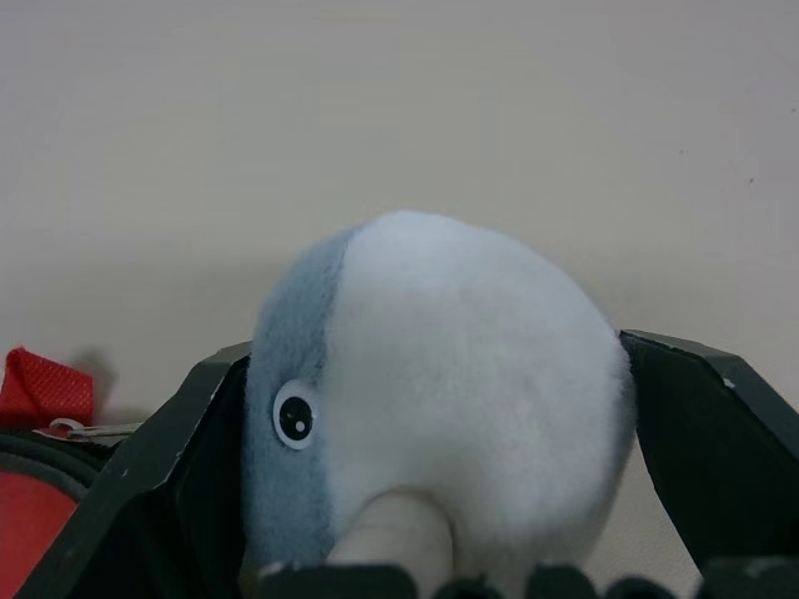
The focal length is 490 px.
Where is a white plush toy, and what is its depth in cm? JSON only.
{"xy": [437, 374], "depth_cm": 7.1}
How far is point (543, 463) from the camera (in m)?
0.072
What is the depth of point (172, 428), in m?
0.065
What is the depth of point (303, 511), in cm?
7.1
